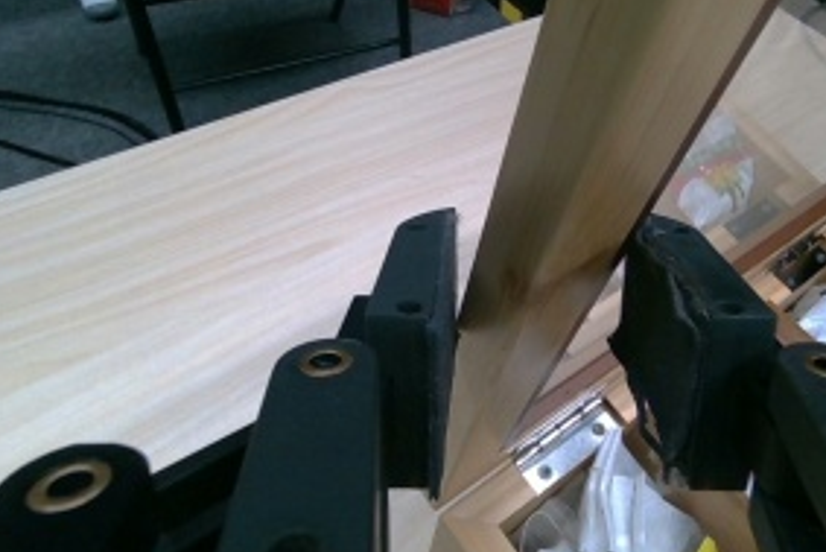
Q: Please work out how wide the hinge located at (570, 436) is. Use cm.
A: 1.5
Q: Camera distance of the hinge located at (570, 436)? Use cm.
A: 20.2
